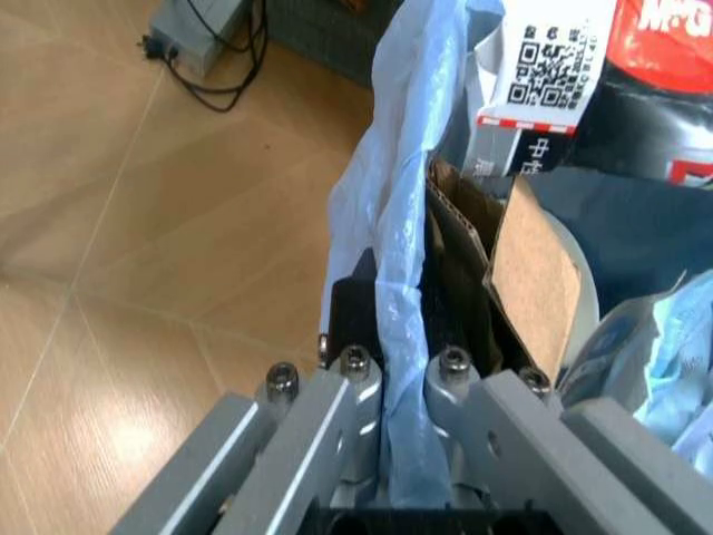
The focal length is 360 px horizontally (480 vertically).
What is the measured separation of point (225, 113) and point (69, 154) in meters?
0.309

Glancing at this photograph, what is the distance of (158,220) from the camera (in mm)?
706

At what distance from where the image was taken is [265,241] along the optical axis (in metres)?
0.761

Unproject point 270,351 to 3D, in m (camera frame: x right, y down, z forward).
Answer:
(-0.159, 0.118, 0.688)

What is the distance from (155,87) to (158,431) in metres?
0.560

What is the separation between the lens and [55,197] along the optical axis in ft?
2.168

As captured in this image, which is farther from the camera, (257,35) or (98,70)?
(257,35)

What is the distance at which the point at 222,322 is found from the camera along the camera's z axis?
68.0 cm

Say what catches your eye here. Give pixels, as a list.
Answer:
- thin blue bag [407, 269]

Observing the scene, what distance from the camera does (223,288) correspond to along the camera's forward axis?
70.2cm

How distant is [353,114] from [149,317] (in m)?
0.606

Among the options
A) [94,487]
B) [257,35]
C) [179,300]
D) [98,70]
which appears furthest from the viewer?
[257,35]

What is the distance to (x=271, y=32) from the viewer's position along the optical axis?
94.5cm

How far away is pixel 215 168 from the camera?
2.555ft

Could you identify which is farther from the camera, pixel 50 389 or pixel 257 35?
pixel 257 35

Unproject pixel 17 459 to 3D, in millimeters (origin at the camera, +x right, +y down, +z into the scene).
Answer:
(-496, 210, 528)

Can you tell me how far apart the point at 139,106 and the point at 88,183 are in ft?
0.558

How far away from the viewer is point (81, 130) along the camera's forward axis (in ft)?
2.351
